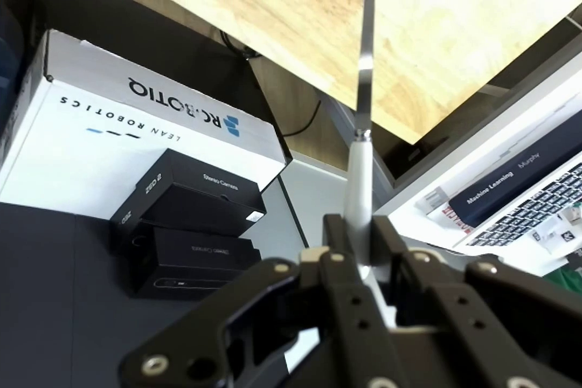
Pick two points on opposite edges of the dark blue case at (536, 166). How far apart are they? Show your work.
Physical size ≈ 4.8 cm
Edges: (524, 150), (544, 177)
Size in the image = √((544 − 524)² + (177 − 150)²) = 34 px
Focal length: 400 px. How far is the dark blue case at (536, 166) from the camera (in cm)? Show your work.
Depth = focal length × physical size ÷ size in the image = 400 × 4.8 ÷ 34 = 56.5 cm
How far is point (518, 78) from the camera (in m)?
0.609
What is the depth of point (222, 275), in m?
0.704
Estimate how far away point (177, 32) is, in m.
0.991
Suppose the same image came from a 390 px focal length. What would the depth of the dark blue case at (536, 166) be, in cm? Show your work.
Depth = focal length × physical size ÷ size in the image = 390 × 4.8 ÷ 34 = 55.1 cm
